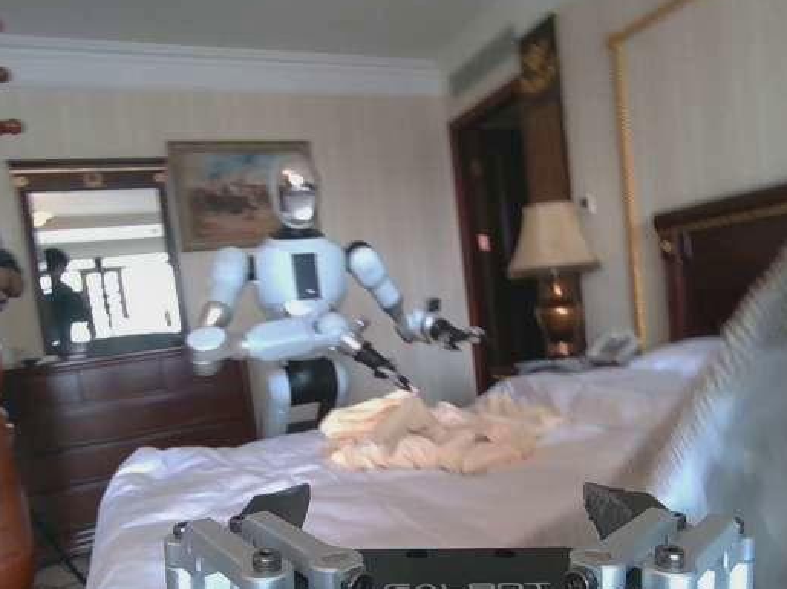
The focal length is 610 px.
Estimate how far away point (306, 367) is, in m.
1.935
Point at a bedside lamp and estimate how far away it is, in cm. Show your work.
Pixel: (555, 251)
Edges: (543, 331), (561, 201)
Span in the image = sqrt((561 - 543)^2 + (331 - 201)^2) = 131 px
True span: about 60.7 cm
Depth = focal length * true span / span in the image = 610 * 60.7 / 131 = 282.6 cm
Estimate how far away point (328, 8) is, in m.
3.098
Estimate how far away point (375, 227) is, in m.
3.865
